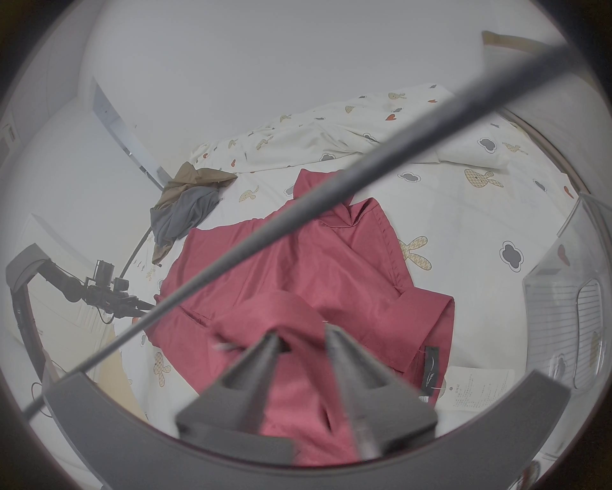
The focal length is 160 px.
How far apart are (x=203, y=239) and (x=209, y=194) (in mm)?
213

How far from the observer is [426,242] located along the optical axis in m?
0.209

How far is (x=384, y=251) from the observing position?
0.214 meters

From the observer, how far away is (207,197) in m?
0.547

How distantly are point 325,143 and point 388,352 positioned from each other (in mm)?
494

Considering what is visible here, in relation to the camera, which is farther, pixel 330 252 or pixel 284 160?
pixel 284 160

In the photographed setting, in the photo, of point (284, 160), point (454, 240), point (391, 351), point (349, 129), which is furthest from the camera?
point (284, 160)

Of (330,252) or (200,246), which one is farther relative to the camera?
(200,246)

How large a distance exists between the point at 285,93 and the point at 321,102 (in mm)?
204

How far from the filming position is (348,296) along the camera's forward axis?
0.198 meters

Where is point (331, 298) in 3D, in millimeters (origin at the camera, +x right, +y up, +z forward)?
(34, -68, 208)

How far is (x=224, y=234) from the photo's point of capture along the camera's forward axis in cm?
39.8

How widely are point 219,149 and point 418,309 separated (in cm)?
119.2

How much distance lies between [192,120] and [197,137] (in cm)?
16.0

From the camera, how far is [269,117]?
0.845 meters

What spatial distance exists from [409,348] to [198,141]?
67.46 inches

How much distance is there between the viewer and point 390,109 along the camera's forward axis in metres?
0.453

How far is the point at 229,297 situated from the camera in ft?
0.921

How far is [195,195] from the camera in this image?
1.696 feet

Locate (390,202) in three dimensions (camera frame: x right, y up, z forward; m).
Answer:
(0.155, 0.079, 0.275)

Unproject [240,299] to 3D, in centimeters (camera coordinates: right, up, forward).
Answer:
(-11.2, -9.3, 26.6)

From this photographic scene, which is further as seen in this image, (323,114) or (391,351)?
(323,114)

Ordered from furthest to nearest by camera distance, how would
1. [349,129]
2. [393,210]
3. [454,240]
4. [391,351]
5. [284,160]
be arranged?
1. [284,160]
2. [349,129]
3. [393,210]
4. [454,240]
5. [391,351]
